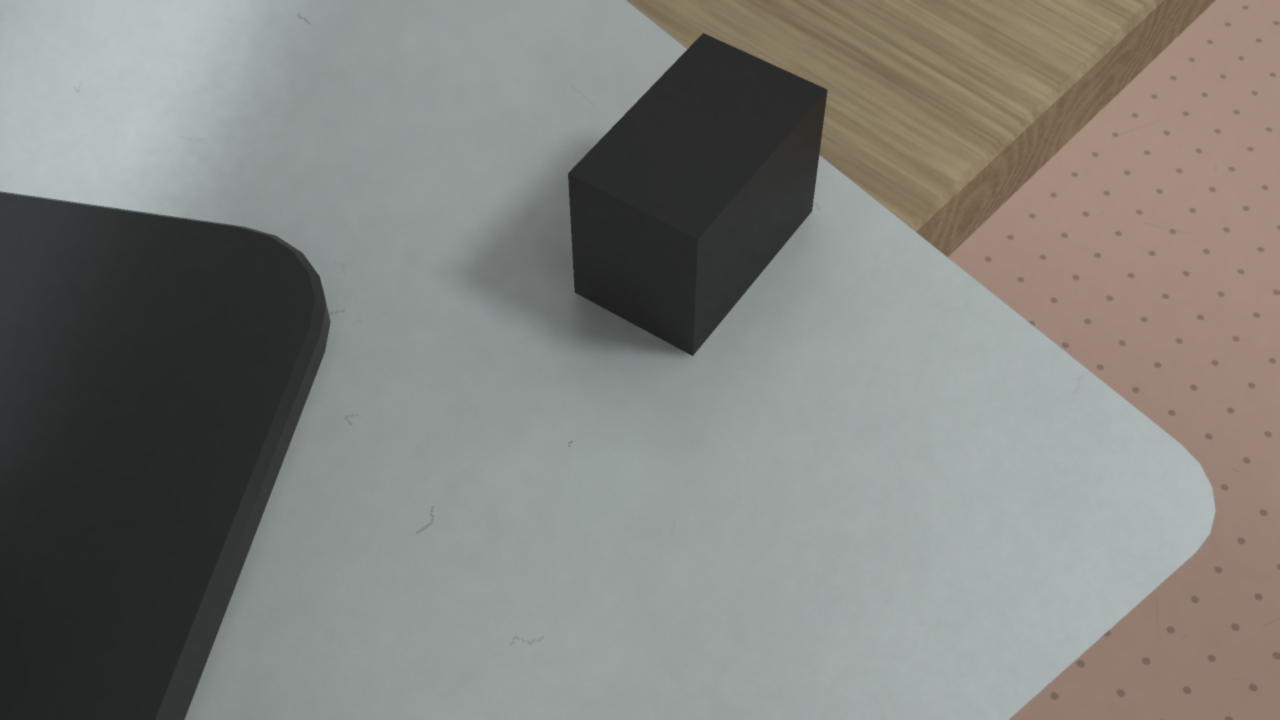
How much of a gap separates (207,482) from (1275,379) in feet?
3.397

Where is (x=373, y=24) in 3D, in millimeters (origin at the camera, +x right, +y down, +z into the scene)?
(-67, -84, 398)

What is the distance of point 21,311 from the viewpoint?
0.330 meters

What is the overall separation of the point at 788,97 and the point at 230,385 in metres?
0.128

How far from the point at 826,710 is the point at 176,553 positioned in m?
0.124

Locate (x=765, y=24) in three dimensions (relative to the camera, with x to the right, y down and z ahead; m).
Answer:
(0.032, -0.084, 0.398)

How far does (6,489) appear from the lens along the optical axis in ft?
0.999

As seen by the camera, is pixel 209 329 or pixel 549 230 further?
pixel 549 230

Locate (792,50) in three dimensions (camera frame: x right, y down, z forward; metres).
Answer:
(0.038, -0.077, 0.392)

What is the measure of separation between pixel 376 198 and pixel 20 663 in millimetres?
131

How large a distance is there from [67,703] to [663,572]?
11.0 cm

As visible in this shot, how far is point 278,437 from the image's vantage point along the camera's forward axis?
0.314 meters

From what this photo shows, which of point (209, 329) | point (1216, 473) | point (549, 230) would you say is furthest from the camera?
point (1216, 473)

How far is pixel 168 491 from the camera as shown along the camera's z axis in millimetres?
304

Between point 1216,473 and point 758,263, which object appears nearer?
point 758,263

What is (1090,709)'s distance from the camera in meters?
1.023

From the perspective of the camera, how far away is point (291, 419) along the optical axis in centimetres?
31.9

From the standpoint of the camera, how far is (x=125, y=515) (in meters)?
0.301

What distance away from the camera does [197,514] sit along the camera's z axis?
0.988ft

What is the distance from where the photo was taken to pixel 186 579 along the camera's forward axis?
0.293 m

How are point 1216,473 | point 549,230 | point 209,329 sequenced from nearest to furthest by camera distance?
point 209,329 < point 549,230 < point 1216,473

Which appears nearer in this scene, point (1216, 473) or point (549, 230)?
point (549, 230)
